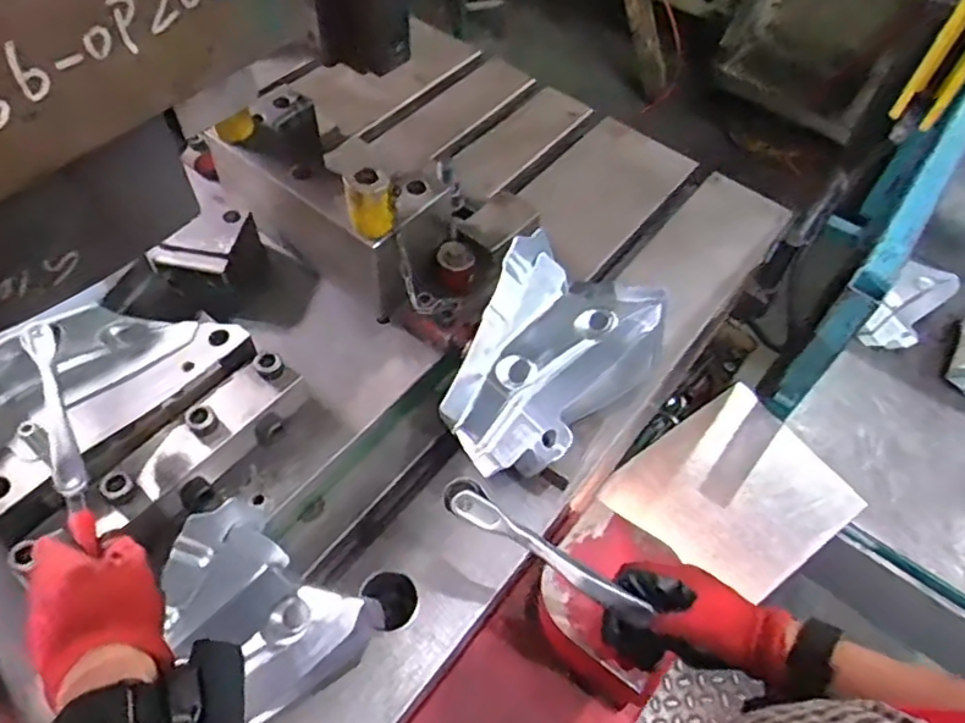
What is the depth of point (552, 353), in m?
0.59
